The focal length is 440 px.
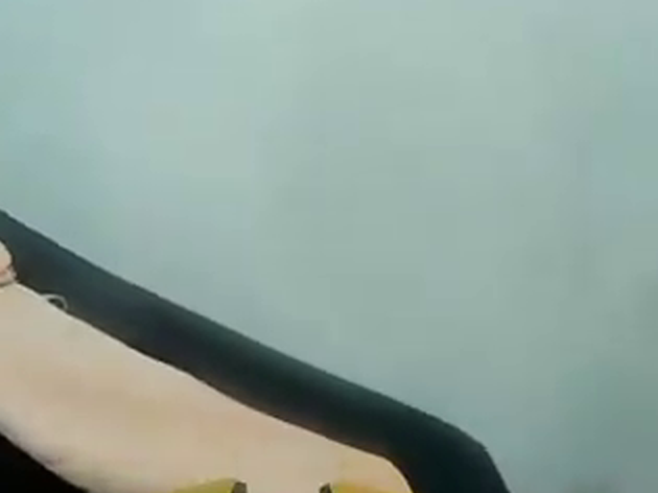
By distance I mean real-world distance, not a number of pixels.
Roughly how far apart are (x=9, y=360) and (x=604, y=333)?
0.608 m

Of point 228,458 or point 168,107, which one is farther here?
point 168,107

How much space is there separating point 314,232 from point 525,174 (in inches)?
10.87

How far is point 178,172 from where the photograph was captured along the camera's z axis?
58.3 centimetres

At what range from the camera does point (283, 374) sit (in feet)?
1.494

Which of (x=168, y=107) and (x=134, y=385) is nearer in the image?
(x=134, y=385)

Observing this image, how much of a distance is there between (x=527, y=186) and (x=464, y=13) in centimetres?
25.5

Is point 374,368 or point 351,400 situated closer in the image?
point 351,400

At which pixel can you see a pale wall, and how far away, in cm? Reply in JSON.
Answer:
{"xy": [460, 95], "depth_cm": 52.6}

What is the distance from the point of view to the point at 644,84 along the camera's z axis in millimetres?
481

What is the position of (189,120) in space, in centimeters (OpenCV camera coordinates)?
(-19.4, -18.2, 58.5)

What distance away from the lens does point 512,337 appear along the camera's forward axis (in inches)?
19.57

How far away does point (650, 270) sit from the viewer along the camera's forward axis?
0.468 m

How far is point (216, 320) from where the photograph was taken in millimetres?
560

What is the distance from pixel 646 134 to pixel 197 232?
2.092 ft

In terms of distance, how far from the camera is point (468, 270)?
1.679 feet

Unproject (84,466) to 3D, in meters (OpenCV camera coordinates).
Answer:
(-0.105, 0.095, 0.152)

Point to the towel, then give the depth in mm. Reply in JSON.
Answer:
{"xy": [105, 408], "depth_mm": 210}

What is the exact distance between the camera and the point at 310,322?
541 mm
